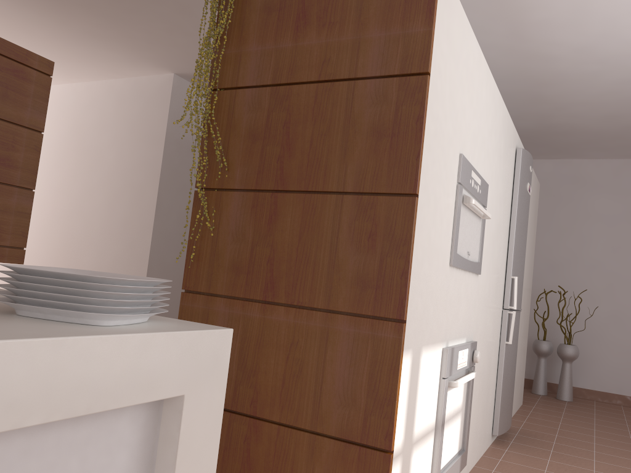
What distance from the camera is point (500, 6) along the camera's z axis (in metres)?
3.00

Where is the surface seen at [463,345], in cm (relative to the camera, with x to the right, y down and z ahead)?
(64, 47, 238)

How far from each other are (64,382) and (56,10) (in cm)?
374

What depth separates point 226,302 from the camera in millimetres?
2014

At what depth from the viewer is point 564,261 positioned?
582cm

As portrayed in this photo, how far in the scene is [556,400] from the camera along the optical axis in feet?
17.4

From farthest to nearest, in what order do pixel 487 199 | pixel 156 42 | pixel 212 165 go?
pixel 156 42, pixel 487 199, pixel 212 165

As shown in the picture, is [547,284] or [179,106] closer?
[179,106]

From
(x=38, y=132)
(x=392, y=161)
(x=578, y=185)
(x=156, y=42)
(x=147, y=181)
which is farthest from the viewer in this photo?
(x=578, y=185)

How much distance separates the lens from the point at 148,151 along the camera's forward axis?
465cm

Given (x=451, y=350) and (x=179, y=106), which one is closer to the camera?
(x=451, y=350)

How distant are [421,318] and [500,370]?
1843 mm

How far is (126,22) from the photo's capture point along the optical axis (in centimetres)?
373

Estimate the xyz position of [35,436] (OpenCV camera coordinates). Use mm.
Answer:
(-341, 244, 665)

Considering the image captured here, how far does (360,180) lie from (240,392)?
86 cm

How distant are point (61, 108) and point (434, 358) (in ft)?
15.1

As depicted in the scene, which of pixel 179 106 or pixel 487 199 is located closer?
pixel 487 199

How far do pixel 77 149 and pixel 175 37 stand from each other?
1798 mm

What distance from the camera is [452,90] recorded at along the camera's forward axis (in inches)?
80.4

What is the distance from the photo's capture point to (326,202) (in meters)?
1.88

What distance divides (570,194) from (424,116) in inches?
188

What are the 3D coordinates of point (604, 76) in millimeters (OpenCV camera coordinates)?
(1978, -1097, 3736)

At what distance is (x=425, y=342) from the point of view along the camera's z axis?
6.33 feet
